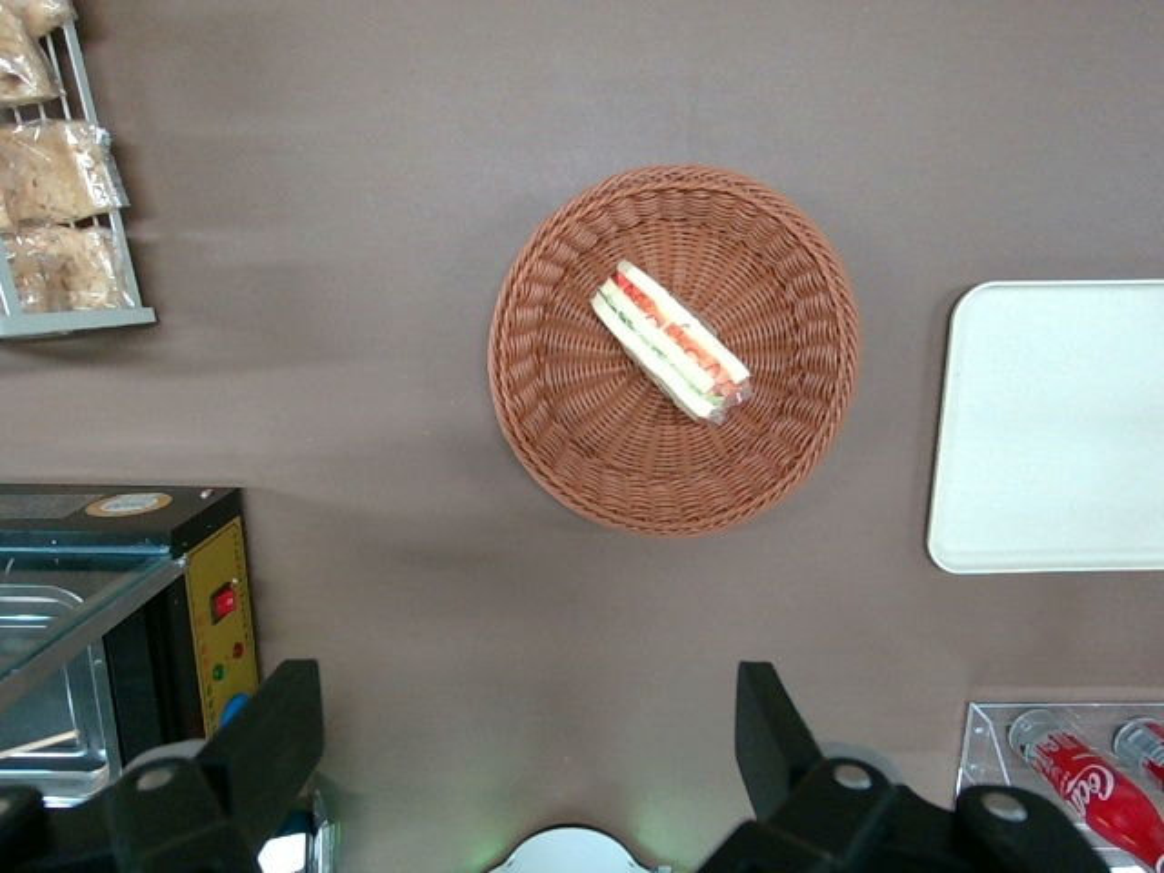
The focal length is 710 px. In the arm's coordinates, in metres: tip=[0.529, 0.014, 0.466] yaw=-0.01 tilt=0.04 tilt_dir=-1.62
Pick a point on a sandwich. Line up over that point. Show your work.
Sandwich: at (672, 344)
Going straight down, the gripper lands at: (570, 398)
Offset right in the image ≈ 0.076 m
Offset up in the image ≈ 0.051 m
Image right, in the arm's axes = (cos(yaw), sin(yaw)) = (cos(-0.01), sin(-0.01)) = (1.000, -0.010)
Image up, in the arm's axes = (-sin(yaw), cos(yaw)) = (0.010, 1.000)
Move = offset right * image right + offset up * image up = 0.076 * (1.000, -0.010) + 0.051 * (0.010, 1.000) = (0.077, 0.050) m
New position = tip + move = (0.529, 0.014) + (0.077, 0.050) = (0.606, 0.064) m
Length of the move = sqrt(0.077^2 + 0.050^2) = 0.092 m
Lined up already (within 0.02 m)? 0.092 >= 0.02, so no
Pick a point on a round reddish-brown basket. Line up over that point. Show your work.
Round reddish-brown basket: at (548, 419)
Going straight down, the gripper lands at: (570, 398)
Offset right in the image ≈ -0.019 m
Offset up in the image ≈ -0.016 m
Image right, in the arm's axes = (cos(yaw), sin(yaw)) = (cos(-0.01), sin(-0.01)) = (1.000, -0.010)
Image up, in the arm's axes = (-sin(yaw), cos(yaw)) = (0.010, 1.000)
Move = offset right * image right + offset up * image up = -0.019 * (1.000, -0.010) + (-0.016) * (0.010, 1.000) = (-0.019, -0.016) m
New position = tip + move = (0.529, 0.014) + (-0.019, -0.016) = (0.510, -0.002) m
Length of the move = sqrt((-0.019)^2 + (-0.016)^2) = 0.025 m
Lined up already (within 0.02 m)? 0.025 >= 0.02, so no
